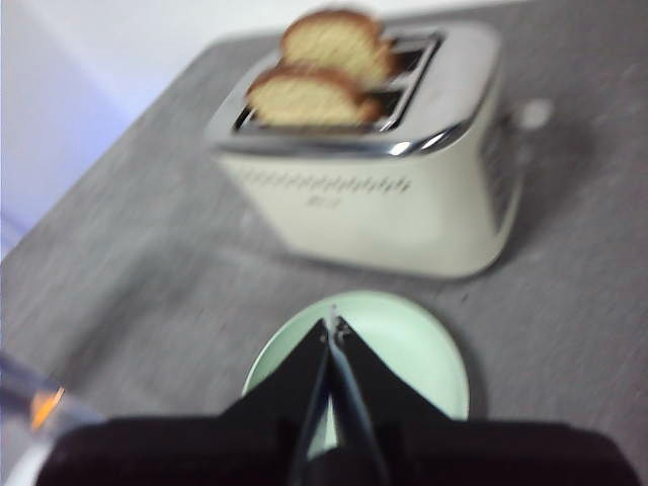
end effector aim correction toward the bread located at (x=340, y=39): Right by 0.8 cm and up by 9.1 cm
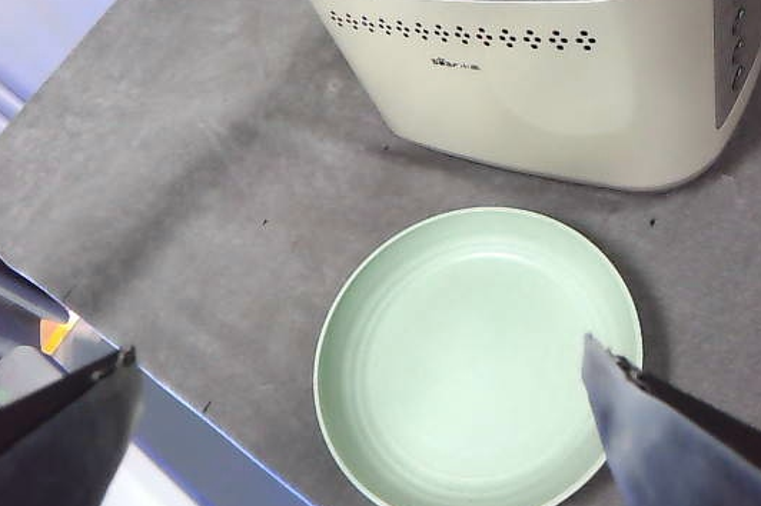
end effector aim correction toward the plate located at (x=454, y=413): Right by 5.3 cm and down by 17.0 cm
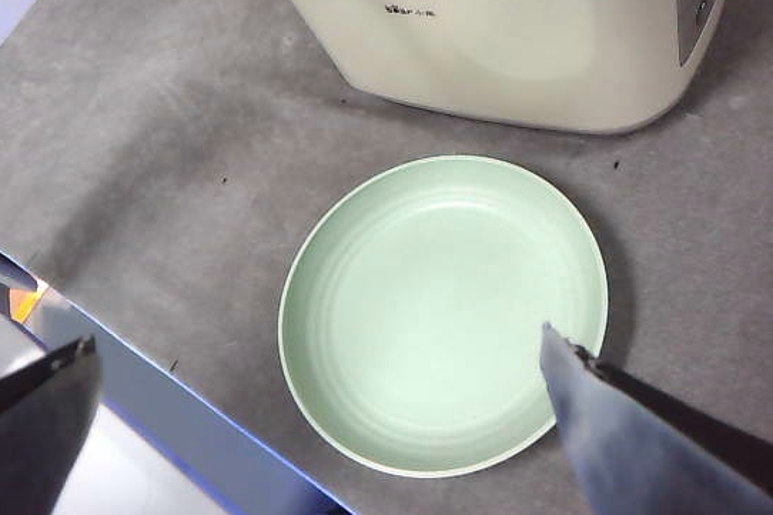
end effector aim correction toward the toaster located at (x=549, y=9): Right by 10.8 cm and up by 5.9 cm
